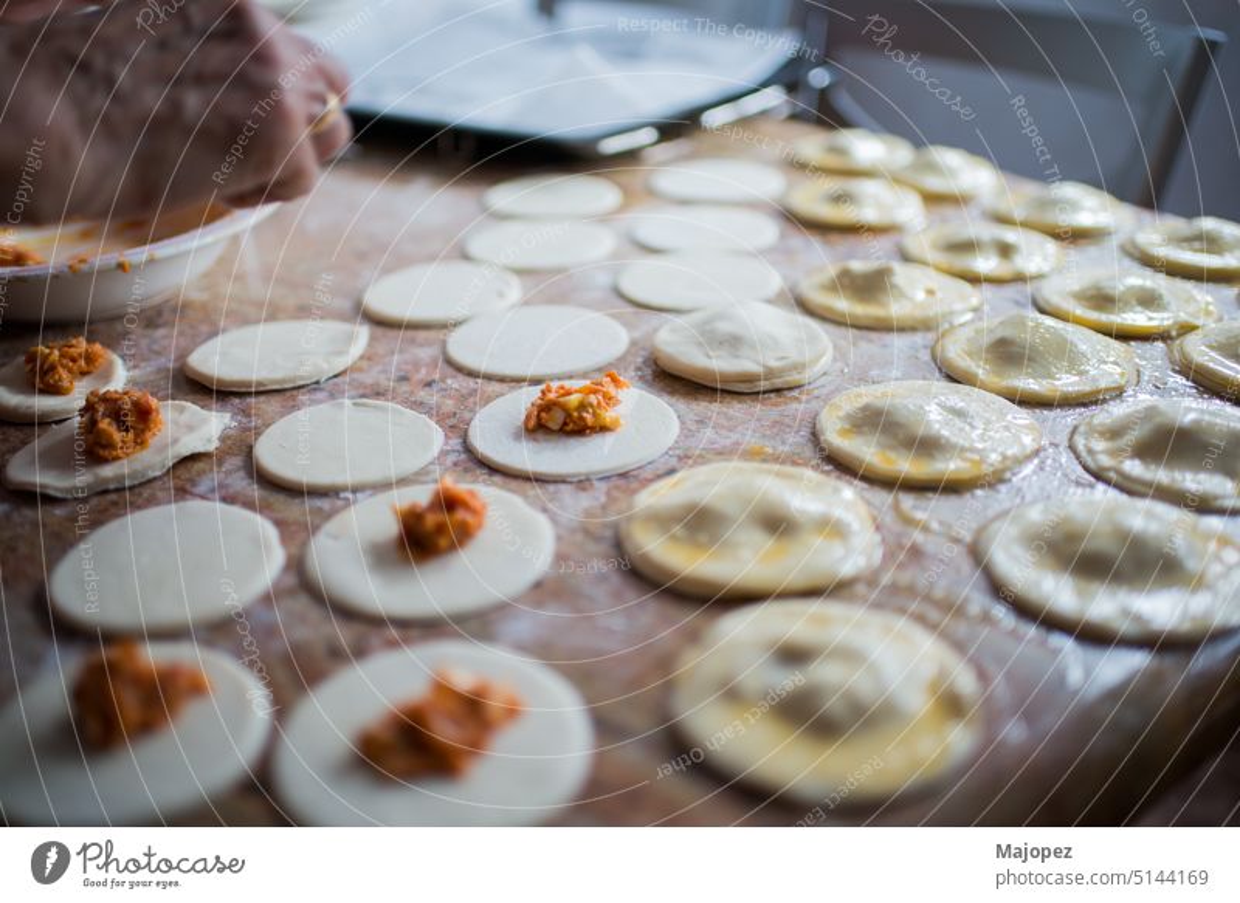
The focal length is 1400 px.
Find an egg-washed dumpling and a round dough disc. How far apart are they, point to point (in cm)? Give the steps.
Egg-washed dumpling: at (826, 702), depth: about 35.8 cm
Round dough disc: at (473, 798), depth: about 34.3 cm
Offset across the image: about 9.1 cm
Depth offset = 35.8 - 34.3 = 1.5 cm
Straight-line distance = sqrt(offset across the image^2 + depth offset^2) = sqrt(9.1^2 + 1.5^2) = 9.2 cm
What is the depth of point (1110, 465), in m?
0.452
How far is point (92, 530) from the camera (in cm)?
42.1
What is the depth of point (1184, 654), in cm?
38.2
